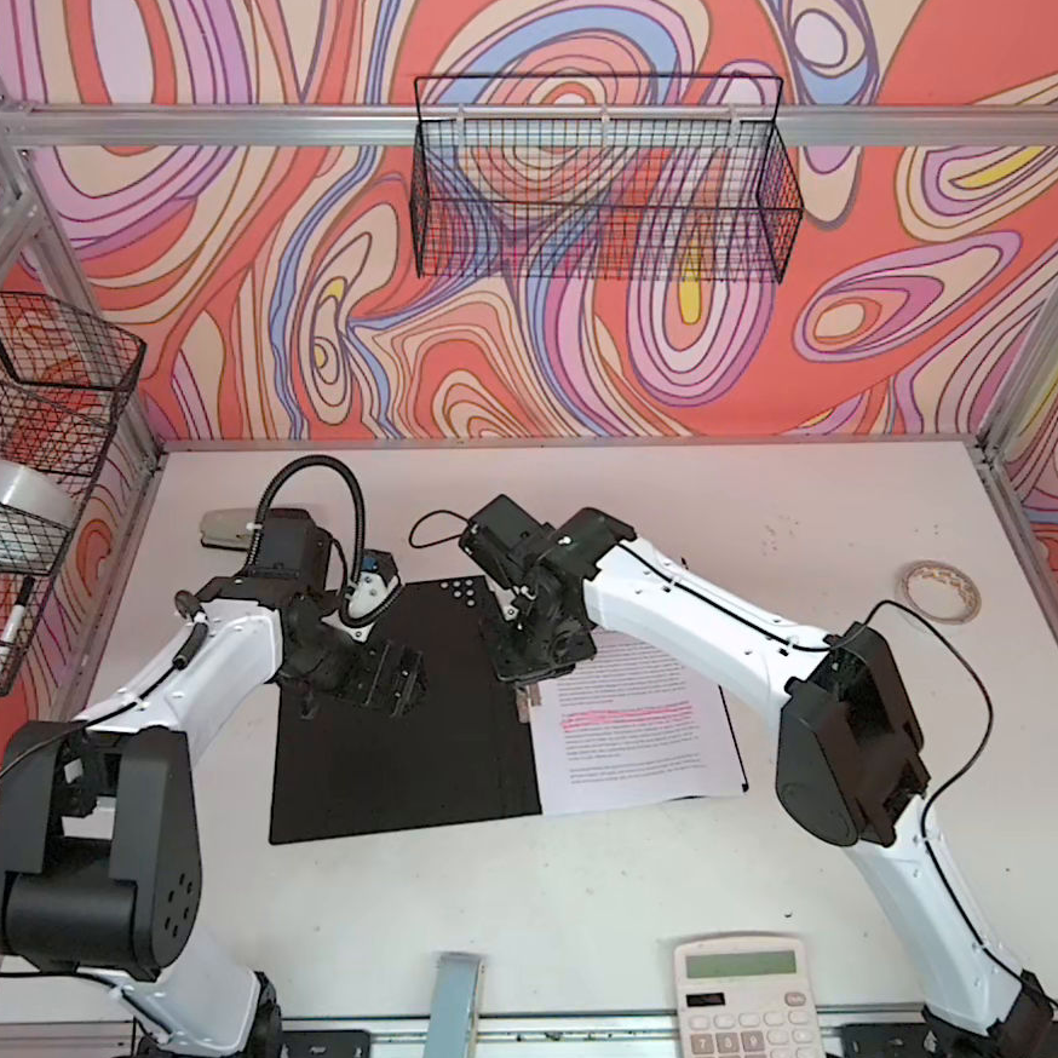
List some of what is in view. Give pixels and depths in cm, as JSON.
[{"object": "grey tape roll in basket", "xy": [50, 501], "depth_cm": 75.0}]
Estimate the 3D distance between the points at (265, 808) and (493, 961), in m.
0.275
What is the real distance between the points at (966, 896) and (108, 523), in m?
1.068
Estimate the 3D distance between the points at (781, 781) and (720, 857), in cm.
32.2
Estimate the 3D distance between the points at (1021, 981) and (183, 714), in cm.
61.9
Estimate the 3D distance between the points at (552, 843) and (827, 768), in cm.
40.2
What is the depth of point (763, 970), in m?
0.782
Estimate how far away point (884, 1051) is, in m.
0.755
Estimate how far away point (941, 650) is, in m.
0.600
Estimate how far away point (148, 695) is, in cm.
52.2
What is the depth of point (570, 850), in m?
0.881
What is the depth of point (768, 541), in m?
1.133
